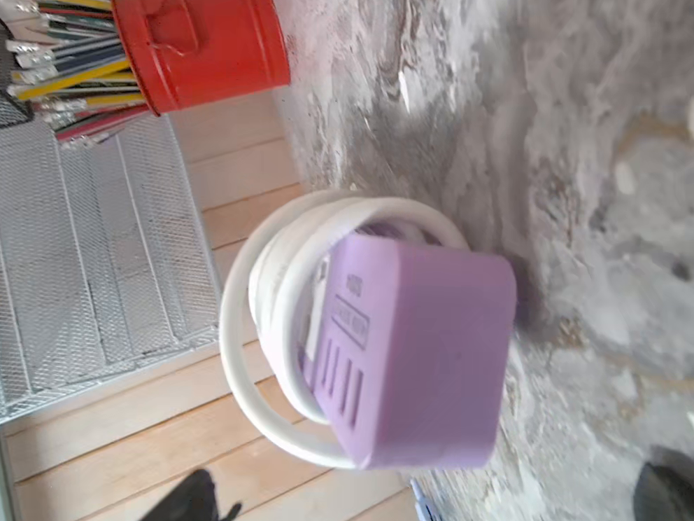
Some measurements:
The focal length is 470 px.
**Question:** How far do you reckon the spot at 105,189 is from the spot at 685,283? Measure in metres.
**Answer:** 0.65

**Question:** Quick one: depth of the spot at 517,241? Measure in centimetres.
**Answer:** 11

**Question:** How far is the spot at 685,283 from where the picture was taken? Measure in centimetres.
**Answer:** 7

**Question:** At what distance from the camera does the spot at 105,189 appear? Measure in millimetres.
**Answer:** 617

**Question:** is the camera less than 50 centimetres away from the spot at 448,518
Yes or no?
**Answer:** yes

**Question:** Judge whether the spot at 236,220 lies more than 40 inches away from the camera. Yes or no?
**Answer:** no

